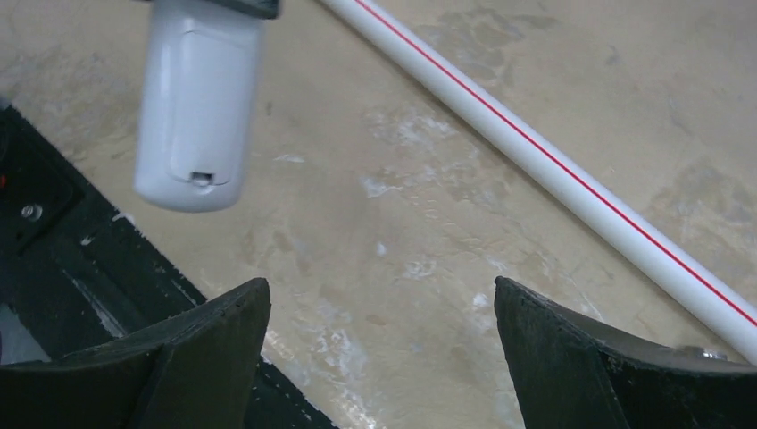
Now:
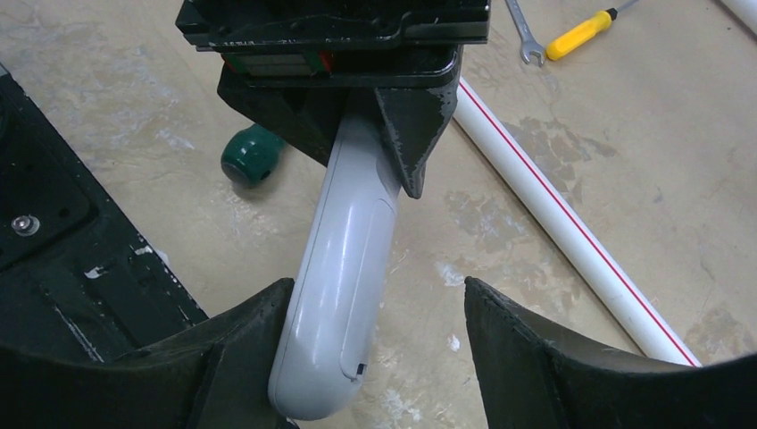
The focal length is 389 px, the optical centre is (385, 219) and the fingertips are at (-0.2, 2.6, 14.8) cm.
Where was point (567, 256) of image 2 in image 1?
[495, 145]
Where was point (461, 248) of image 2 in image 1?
[381, 159]
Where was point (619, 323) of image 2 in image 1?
[562, 203]
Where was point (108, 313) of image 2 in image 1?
[100, 269]
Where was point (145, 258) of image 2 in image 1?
[120, 223]
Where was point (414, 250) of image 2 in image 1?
[335, 171]
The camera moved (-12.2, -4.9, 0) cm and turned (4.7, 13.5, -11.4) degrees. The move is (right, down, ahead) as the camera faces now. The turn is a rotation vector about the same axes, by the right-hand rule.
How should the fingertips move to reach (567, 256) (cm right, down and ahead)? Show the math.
In image 1: (495, 145)
Lens distortion: small
Corrected for the turn = (495, 145) rotated by (-4.7, -13.5, 11.4) degrees = (409, 193)
Disparity in x = 409 - 567 = -158 px
Pixels from centre = 409 - 385 = 24 px
Depth = (focal length · move right - pixels from centre · move ahead) / disparity = (389 · (-12.2) - 24 · 0) / (-158) = (-4745.8 - 0) / (-158) = -4745.8 / (-158) = 30.0 cm
Right of the camera = (x - centre x) · depth / focal length = (567 - 385) · 30.0 / 389 = 14.0 cm
Down from the camera = (y - centre y) · depth / focal length = (256 - 219) · 30.0 / 389 = 2.9 cm
From the fingertips = (right, down, depth) - fingertips = (14.0, 2.9, 30.0) - (-0.2, 2.6, 14.8) = (14.2, 0.3, 15.2) cm
Between the fingers? no
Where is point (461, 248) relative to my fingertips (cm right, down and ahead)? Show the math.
In image 1: (381, 159)
Lens distortion: small
Corrected for the turn = (381, 159) rotated by (-4.7, -13.5, 11.4) degrees = (298, 181)
Disparity in x = 298 - 461 = -163 px
Pixels from centre = 298 - 385 = -87 px
Depth = (focal length · move right - pixels from centre · move ahead) / disparity = (389 · (-12.2) - (-87) · 0) / (-163) = (-4745.8 - 0) / (-163) = -4745.8 / (-163) = 29.1 cm
Right of the camera = (x - centre x) · depth / focal length = (461 - 385) · 29.1 / 389 = 5.7 cm
Down from the camera = (y - centre y) · depth / focal length = (248 - 219) · 29.1 / 389 = 2.2 cm
From the fingertips = (right, down, depth) - fingertips = (5.7, 2.2, 29.1) - (-0.2, 2.6, 14.8) = (5.9, -0.4, 14.3) cm
Between the fingers? no
